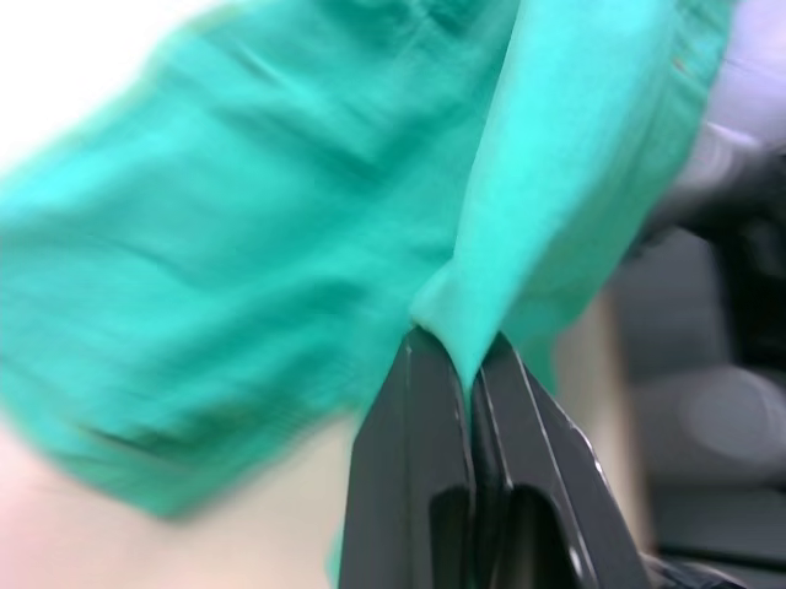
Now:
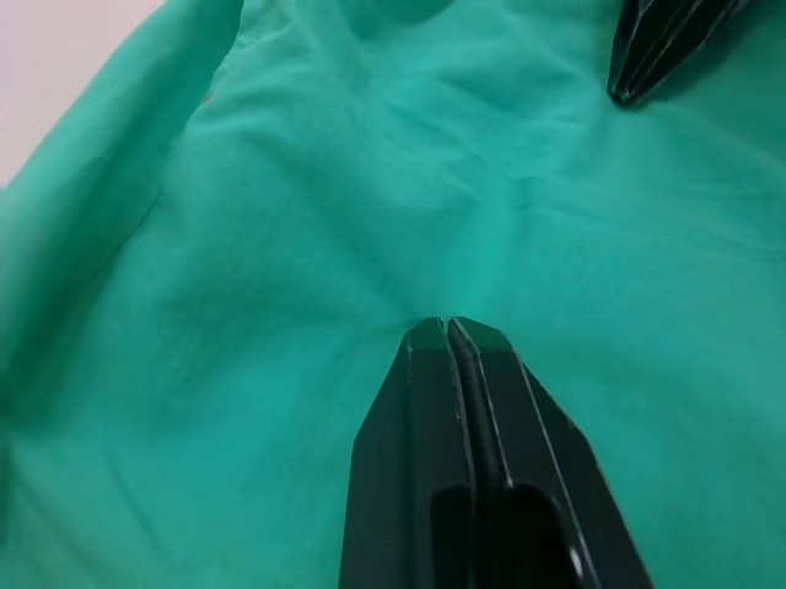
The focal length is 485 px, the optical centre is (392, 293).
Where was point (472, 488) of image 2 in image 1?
on the gripper
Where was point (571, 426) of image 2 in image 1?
on the gripper
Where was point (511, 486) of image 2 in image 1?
on the gripper
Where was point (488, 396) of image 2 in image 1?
on the gripper
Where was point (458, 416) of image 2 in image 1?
on the gripper
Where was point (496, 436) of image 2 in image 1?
on the gripper
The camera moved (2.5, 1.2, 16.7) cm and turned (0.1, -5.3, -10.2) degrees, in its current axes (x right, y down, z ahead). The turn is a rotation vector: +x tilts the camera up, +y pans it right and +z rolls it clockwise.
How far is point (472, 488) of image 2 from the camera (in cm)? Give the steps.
Match in image 1: it moves with the camera, so can't triangulate
Estimated depth ≈ 5.8 cm
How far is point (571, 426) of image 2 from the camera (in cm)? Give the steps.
Match in image 1: it moves with the camera, so can't triangulate
Estimated depth ≈ 6.6 cm
